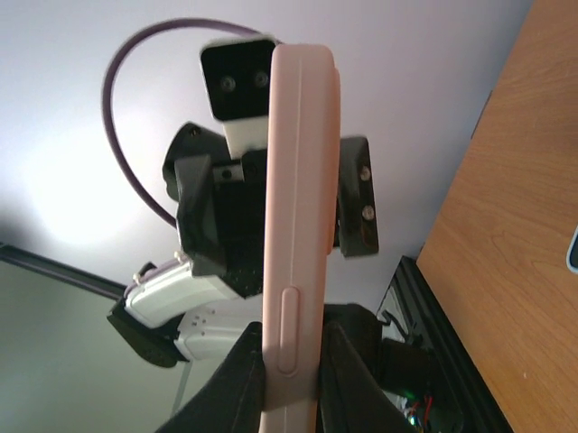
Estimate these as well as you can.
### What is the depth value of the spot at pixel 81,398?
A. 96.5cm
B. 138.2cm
A

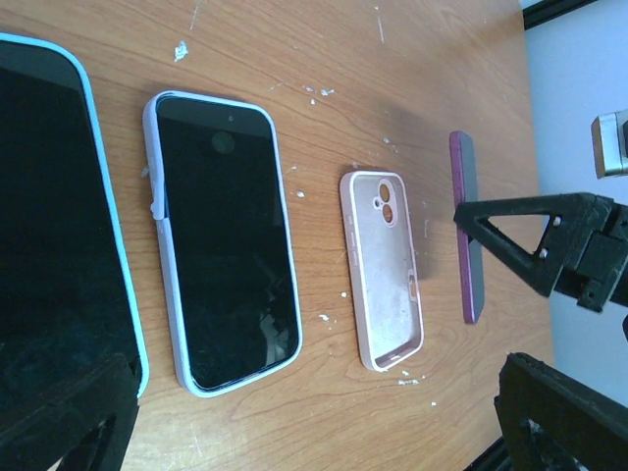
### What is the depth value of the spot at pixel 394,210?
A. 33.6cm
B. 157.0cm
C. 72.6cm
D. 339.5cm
A

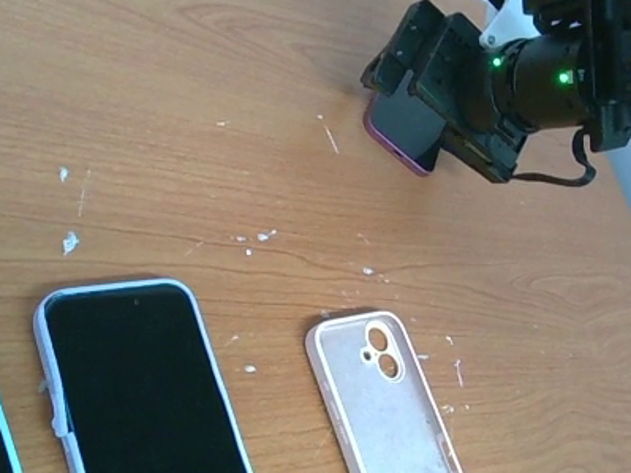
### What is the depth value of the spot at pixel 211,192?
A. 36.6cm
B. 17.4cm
A

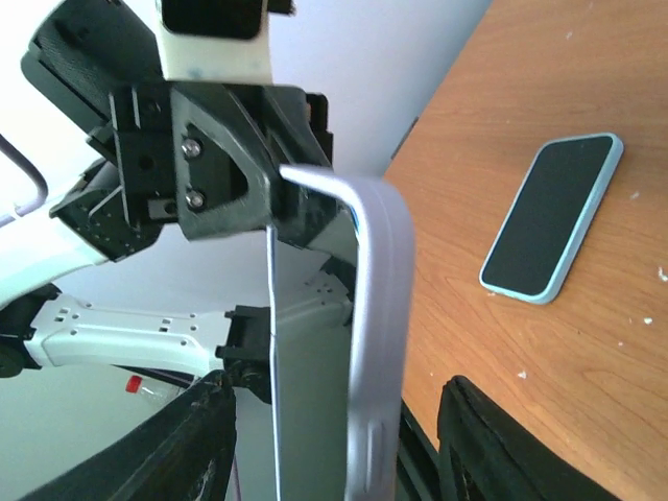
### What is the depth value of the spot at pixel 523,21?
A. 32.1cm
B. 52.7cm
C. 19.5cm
B

